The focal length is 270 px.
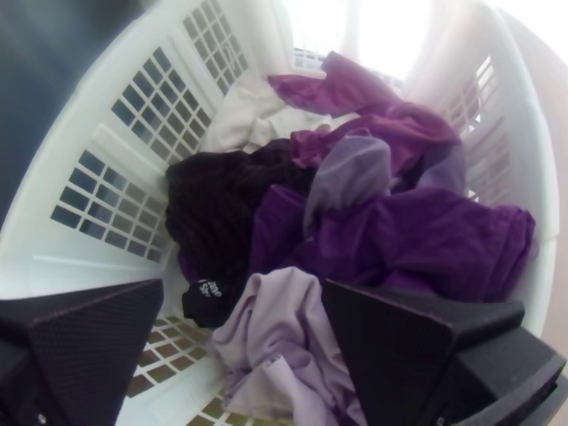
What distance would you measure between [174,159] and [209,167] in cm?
6.9

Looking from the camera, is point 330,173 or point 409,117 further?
point 409,117

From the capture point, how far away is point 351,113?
408mm

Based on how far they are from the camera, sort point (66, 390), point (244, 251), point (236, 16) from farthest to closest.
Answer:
1. point (236, 16)
2. point (244, 251)
3. point (66, 390)

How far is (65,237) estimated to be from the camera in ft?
0.703

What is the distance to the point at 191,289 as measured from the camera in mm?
295

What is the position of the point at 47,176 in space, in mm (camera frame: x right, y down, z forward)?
(-216, -36, 181)

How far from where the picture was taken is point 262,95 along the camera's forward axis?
0.435 meters

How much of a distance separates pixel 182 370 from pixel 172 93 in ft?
1.066

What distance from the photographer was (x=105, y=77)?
20.6 centimetres

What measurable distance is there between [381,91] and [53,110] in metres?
0.445

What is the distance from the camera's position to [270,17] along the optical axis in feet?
1.217

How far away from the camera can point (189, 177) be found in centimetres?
31.7

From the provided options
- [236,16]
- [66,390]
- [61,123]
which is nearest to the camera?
[66,390]

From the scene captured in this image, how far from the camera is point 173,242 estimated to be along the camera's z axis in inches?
15.11

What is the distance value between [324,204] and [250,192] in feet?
0.304

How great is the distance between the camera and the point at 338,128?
30.8 cm

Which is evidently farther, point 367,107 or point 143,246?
point 367,107

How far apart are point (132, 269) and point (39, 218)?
158 millimetres

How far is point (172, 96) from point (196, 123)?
0.211 feet

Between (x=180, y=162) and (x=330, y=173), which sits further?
(x=180, y=162)

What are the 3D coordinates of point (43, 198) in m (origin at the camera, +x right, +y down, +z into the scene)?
(-0.223, -0.015, 0.182)

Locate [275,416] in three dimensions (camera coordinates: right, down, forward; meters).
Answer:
(0.000, 0.167, 0.178)
